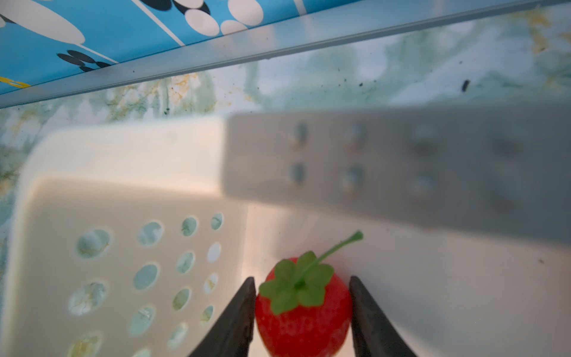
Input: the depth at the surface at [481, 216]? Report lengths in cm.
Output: approximately 8.1 cm
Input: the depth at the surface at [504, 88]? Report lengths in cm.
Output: approximately 8.3 cm
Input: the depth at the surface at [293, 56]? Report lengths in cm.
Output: approximately 11.9 cm
